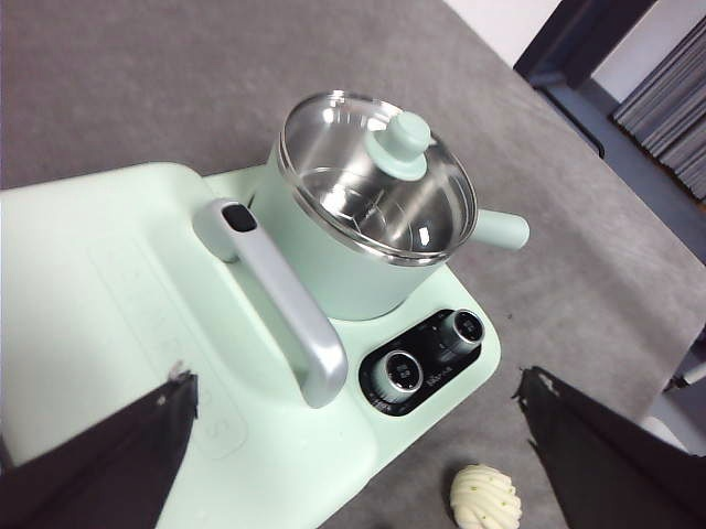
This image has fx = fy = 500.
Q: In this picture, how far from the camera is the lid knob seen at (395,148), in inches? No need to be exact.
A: 13 in
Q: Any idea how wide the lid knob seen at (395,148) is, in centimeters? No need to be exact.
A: 4 cm
